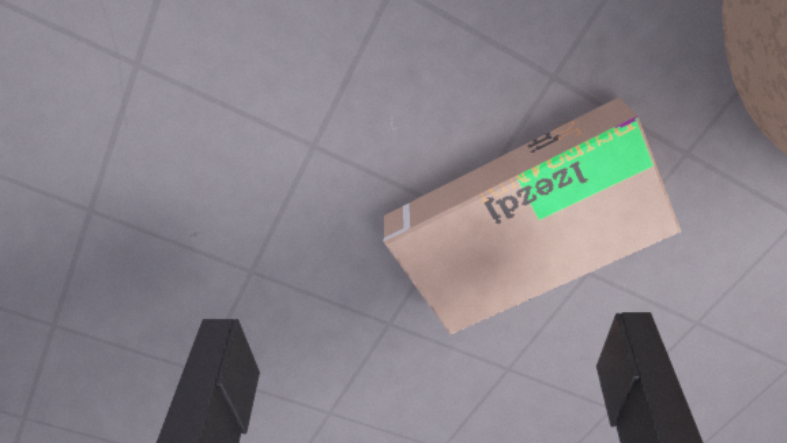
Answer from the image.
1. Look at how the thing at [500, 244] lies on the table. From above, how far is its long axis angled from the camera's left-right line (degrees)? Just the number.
30
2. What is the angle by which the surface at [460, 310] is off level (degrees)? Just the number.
0
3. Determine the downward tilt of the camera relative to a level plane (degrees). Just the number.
59
